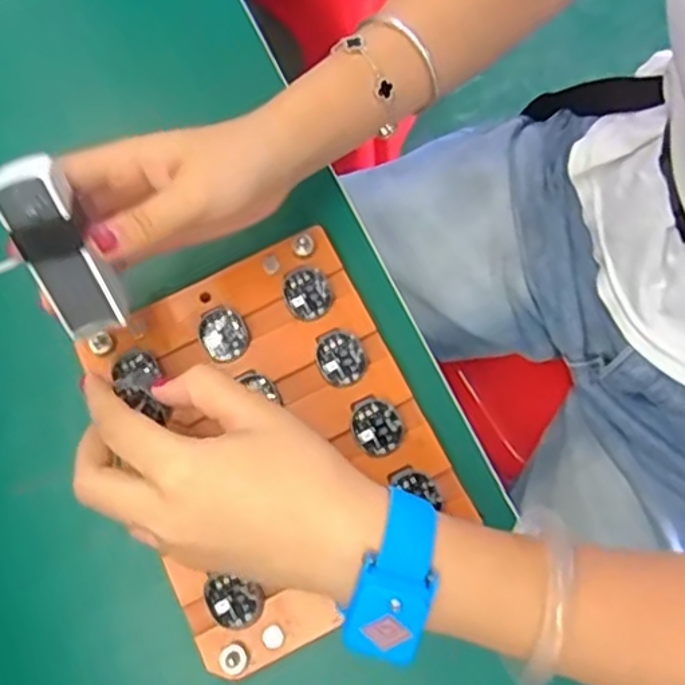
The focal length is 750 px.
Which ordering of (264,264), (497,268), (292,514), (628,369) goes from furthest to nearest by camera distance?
(497,268) → (628,369) → (264,264) → (292,514)

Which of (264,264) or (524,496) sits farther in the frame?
(524,496)

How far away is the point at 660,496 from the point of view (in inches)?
20.37

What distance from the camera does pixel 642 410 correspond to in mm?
519

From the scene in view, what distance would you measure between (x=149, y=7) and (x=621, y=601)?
46.3 cm

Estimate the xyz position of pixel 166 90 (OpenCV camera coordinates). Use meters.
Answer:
(-0.133, -0.191, 0.556)

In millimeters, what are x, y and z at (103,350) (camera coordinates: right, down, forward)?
(-126, 4, 393)

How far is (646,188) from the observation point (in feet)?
1.459

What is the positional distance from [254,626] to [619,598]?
0.548 ft

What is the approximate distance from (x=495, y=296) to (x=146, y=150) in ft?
0.958

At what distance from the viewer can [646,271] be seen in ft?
1.460

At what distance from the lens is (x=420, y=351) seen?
41.7cm

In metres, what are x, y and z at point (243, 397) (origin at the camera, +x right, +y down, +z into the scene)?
(-0.041, 0.022, 0.313)

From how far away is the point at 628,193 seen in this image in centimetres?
45.8

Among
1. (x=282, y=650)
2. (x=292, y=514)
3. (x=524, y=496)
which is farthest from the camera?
(x=524, y=496)

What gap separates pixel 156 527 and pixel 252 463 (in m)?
0.044

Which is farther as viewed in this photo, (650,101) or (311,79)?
(650,101)

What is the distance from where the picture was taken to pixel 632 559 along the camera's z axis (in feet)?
1.046

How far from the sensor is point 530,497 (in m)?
0.592

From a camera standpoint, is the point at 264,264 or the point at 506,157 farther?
the point at 506,157

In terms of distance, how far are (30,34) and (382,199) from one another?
26.6cm

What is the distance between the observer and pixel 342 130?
14.95 inches

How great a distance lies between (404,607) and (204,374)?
12.0 centimetres
